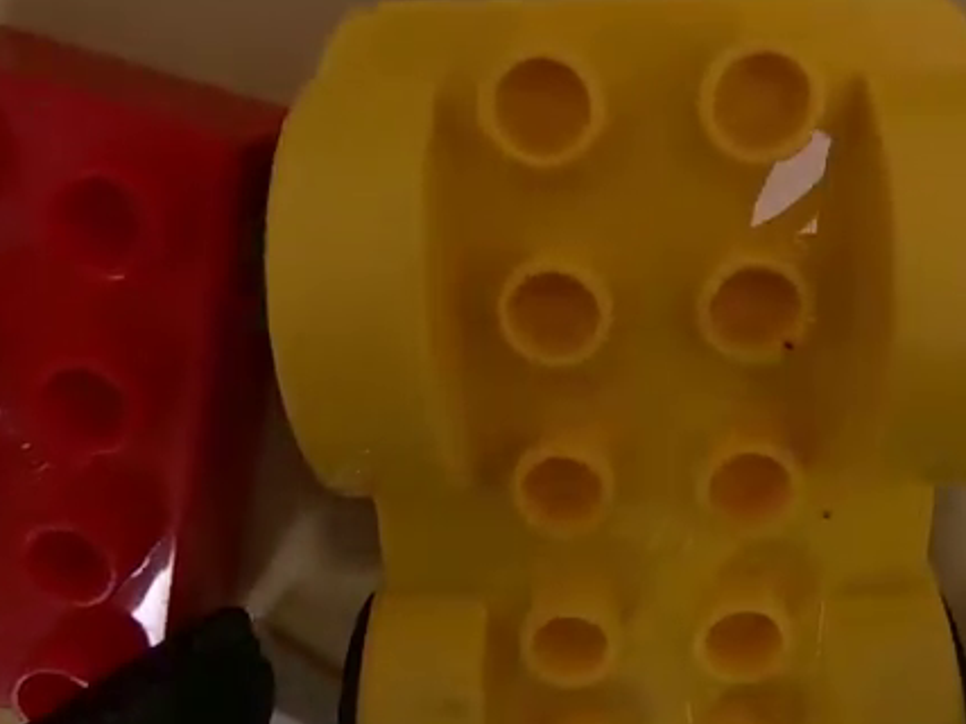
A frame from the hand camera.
fingertip-to-red block at pixel x=64, y=367 distance (cm): 6
